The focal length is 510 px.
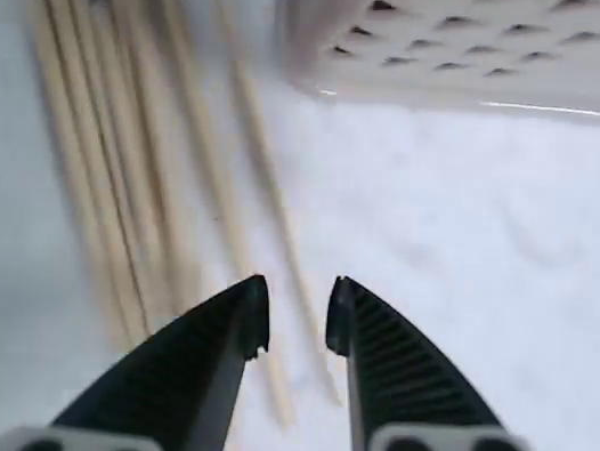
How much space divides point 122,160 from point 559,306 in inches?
6.29

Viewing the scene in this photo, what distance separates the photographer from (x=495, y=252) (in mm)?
183

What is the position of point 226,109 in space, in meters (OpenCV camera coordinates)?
(-0.024, -0.038, 0.166)

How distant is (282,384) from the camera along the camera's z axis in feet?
0.559

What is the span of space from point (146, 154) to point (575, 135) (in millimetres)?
152

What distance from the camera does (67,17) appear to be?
0.518ft

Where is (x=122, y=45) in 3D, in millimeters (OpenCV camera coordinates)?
(-56, -57, 161)

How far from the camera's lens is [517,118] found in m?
0.184

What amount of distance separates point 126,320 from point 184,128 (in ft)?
0.208

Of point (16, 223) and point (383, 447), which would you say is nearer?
point (383, 447)

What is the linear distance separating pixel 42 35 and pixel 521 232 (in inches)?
6.78

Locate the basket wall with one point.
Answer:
[486, 34]

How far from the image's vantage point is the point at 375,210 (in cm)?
17.5

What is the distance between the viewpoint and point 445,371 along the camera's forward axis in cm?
9.7

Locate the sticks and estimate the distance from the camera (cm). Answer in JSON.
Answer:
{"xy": [111, 138], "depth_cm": 16.1}

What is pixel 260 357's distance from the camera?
0.169 metres

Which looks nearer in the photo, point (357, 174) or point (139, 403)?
point (139, 403)

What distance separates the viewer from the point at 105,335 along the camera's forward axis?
16.1 cm
